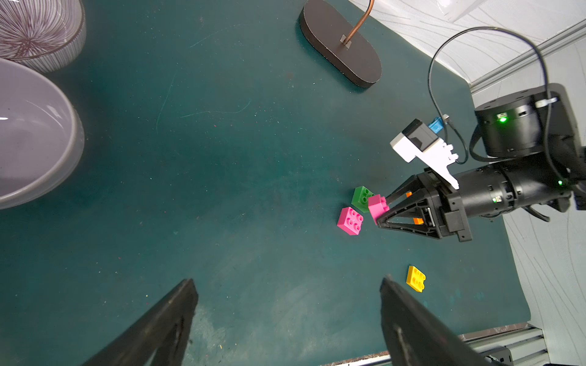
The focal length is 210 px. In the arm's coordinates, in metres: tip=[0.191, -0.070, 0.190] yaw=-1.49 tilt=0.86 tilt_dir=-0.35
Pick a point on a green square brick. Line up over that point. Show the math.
Green square brick: pixel (362, 197)
Spot straight below the gripper: (226, 262)
Gap right in the picture ~ 0.215 m
Gap up in the picture ~ 0.091 m
Picture right, in the arm's axes = (cos(yaw), sin(yaw)) = (cos(-1.49), sin(-1.49)) = (0.081, -0.997)
Picture up, in the arm's axes = (-sin(yaw), cos(yaw)) = (0.997, 0.081)
Move = gap right * picture right + gap up * picture up = 0.215 * (0.081, -0.997) + 0.091 * (0.997, 0.081) = (0.108, -0.207) m
Goal = tip + move = (0.191, -0.070) + (0.108, -0.207) = (0.299, -0.277) m
Length of the move = sqrt(0.108**2 + (-0.207)**2) = 0.233 m
Lined up to begin with (within 0.02 m)? 0.233 >= 0.02, so no
